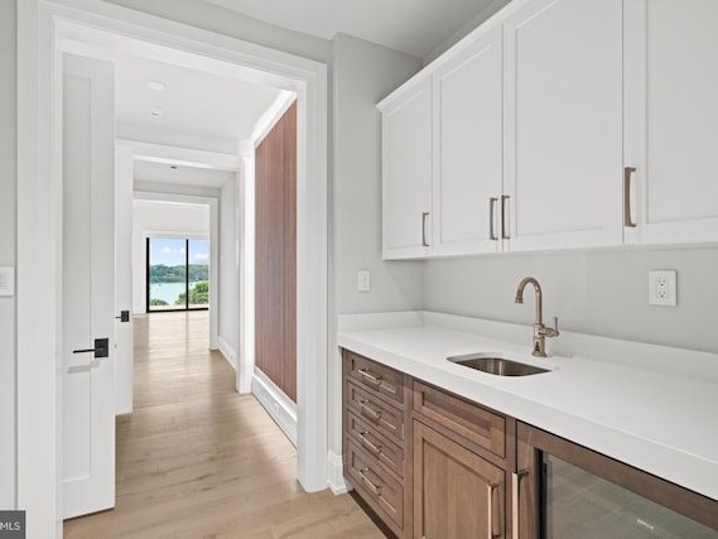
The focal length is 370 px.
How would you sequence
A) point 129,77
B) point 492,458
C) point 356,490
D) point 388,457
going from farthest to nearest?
point 129,77, point 356,490, point 388,457, point 492,458

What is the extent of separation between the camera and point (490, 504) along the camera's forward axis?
45.3 inches

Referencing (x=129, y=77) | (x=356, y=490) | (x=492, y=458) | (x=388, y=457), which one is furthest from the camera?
(x=129, y=77)

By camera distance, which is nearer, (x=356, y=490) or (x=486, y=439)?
(x=486, y=439)

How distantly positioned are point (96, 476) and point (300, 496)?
1106 mm

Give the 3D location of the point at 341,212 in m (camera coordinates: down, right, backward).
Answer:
(-0.33, -0.11, -2.19)

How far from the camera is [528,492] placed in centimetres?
107

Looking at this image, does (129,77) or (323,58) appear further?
(129,77)

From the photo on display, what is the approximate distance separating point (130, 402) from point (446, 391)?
3.14 m

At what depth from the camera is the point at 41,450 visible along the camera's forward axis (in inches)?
58.5

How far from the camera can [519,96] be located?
4.84ft

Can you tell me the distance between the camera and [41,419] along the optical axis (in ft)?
4.88

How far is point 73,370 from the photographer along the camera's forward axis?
1.89m

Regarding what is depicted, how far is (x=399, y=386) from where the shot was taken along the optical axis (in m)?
1.65

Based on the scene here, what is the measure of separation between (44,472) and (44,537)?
0.26m

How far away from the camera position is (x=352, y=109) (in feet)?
7.31

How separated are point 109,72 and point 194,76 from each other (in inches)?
34.3

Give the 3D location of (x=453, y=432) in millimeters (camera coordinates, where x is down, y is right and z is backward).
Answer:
(575, 332, -1339)

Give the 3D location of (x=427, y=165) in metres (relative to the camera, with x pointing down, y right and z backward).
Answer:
(-0.54, 0.35, -1.95)

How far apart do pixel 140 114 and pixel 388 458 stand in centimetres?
350

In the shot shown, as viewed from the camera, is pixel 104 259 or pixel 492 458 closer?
pixel 492 458

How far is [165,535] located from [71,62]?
7.84 ft

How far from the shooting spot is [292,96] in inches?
115
